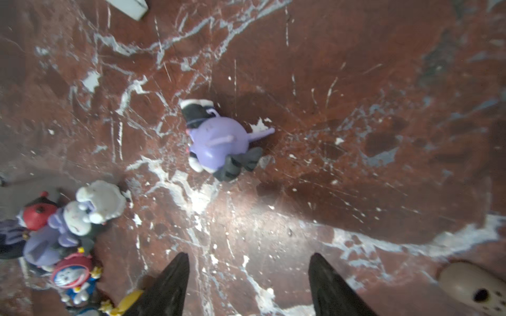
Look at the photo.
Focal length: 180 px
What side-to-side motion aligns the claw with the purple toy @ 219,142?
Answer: 14mm to the left
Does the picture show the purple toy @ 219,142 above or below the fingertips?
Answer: Above
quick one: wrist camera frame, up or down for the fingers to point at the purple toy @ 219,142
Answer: Up
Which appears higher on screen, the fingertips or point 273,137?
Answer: Point 273,137
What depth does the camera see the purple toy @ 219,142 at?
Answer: 96mm
